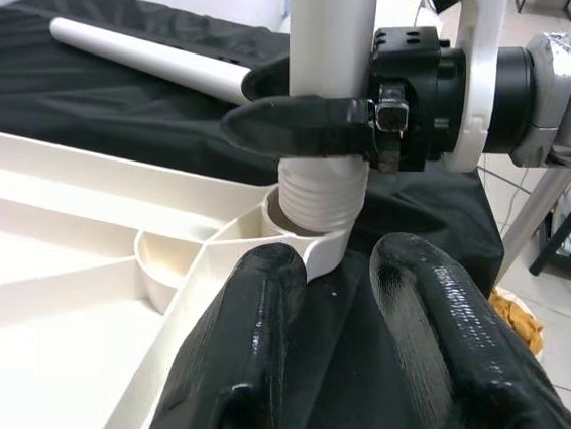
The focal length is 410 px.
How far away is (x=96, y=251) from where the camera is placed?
219mm

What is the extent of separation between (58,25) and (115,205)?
0.265m

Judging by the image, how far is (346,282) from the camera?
0.223 meters

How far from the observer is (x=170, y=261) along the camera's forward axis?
0.204 meters

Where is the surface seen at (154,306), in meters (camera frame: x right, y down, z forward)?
(-0.062, 0.044, 0.201)

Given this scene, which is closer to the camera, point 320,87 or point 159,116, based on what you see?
point 320,87

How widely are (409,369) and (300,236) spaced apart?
134mm

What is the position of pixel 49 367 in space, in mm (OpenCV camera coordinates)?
(-98, 64, 175)

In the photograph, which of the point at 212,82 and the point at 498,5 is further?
the point at 212,82

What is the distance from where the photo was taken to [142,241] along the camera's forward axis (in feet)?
0.659

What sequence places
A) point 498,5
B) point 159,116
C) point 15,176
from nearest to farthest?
1. point 498,5
2. point 15,176
3. point 159,116

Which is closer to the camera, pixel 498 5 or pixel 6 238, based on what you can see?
pixel 498 5

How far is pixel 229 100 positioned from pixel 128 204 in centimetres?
14.2

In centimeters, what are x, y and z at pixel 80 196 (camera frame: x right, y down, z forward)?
(-11.6, -1.0, 24.0)

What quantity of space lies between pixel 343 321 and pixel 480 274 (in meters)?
0.099

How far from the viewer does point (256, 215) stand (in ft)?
0.733

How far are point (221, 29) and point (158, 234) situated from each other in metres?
0.369

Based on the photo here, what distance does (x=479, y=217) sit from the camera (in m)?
0.281

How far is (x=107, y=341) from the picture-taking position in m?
0.186

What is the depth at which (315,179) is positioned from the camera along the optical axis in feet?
0.637

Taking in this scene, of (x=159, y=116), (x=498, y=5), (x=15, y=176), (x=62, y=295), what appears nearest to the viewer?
(x=498, y=5)

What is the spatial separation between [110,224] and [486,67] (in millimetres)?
184

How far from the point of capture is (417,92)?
0.169m
